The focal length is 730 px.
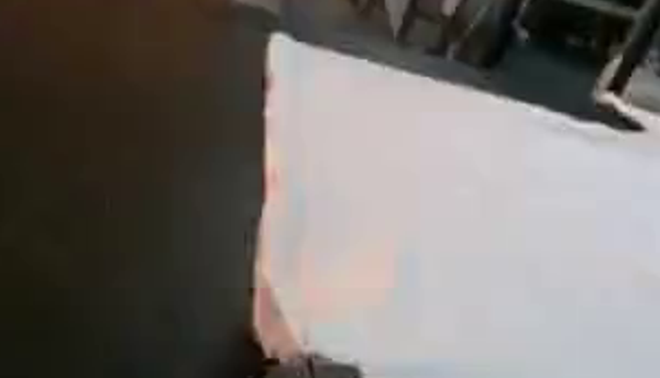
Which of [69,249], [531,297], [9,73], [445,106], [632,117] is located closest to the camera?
[69,249]

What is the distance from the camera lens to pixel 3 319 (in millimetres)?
287

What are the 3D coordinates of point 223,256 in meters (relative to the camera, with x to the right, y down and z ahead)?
(-0.055, 0.034, 0.366)

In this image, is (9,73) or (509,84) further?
(509,84)

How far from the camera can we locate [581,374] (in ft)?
1.198

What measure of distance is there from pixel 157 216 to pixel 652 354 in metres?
0.274

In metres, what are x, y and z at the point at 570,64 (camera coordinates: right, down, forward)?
(1.256, -0.651, 3.920)

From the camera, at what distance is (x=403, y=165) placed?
1.659 feet

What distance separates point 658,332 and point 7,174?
14.50 inches

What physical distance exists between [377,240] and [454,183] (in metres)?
0.114

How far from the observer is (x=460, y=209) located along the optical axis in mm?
477

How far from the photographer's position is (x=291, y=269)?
36.8 centimetres

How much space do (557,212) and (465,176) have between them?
0.221 feet

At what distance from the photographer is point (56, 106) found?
0.447 metres

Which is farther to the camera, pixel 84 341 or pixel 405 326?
pixel 405 326

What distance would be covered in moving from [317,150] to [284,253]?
0.129m

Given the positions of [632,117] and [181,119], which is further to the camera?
[632,117]

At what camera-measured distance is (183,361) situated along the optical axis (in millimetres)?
296

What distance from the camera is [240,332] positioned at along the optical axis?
0.323 metres

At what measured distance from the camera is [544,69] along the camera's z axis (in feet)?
12.187

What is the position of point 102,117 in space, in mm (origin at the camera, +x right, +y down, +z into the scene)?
(-145, -45, 453)

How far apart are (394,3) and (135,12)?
292.2 centimetres

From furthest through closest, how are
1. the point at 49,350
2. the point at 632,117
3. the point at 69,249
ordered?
the point at 632,117 → the point at 69,249 → the point at 49,350
